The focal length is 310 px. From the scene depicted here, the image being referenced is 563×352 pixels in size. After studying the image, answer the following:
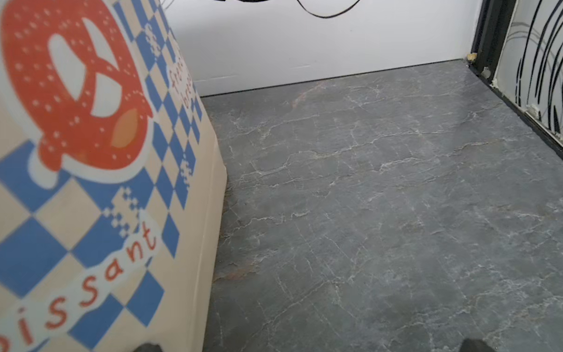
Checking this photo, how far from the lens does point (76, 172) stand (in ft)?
0.35

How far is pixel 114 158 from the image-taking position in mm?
122

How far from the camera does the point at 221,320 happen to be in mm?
210

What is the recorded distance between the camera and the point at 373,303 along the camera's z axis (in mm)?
197

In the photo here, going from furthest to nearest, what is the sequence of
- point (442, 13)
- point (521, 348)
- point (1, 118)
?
point (442, 13) > point (521, 348) > point (1, 118)

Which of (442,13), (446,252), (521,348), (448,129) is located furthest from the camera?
(442,13)

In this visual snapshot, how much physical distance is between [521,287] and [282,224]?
17.0 cm

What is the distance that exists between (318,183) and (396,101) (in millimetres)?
155

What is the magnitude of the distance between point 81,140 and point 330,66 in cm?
39.9

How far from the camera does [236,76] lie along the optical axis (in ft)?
1.55

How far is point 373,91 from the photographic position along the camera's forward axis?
38.4 cm

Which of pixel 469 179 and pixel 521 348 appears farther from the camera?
pixel 469 179

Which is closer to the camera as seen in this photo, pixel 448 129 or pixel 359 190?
pixel 359 190

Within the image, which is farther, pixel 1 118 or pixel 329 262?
pixel 329 262

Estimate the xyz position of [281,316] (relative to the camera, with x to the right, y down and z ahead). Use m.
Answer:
(0.001, 0.085, 0.204)

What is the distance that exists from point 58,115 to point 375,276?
0.19m

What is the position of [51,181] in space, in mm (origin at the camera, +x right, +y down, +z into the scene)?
(-65, 1, 96)

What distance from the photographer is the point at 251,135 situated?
1.178 feet

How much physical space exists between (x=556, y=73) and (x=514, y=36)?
9.2cm

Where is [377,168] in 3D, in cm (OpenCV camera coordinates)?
(9.0, -0.6, 28.5)

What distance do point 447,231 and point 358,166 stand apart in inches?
3.84

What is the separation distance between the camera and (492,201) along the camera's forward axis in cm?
23.5

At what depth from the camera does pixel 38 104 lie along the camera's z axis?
96mm
